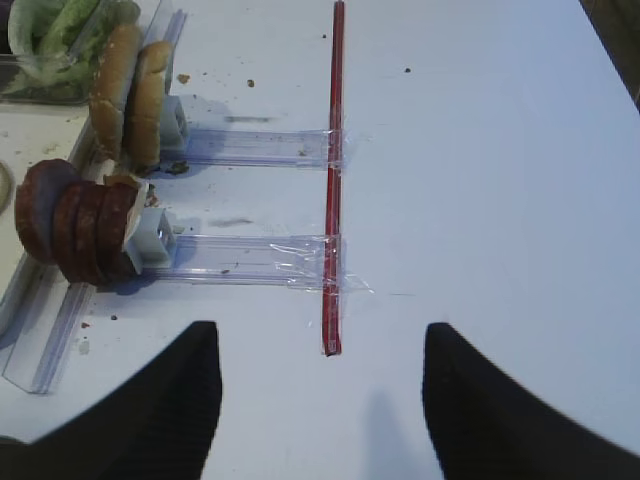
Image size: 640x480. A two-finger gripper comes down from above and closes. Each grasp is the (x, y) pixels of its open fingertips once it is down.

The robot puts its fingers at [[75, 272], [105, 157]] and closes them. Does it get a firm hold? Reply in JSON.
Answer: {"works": false, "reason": "slips"}

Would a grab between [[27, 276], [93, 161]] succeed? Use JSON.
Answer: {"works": true}

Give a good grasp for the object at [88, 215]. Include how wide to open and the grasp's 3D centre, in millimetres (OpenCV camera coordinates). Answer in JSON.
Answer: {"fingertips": [[15, 261], [164, 188]], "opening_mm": 90, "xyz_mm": [-136, -1, 292]}

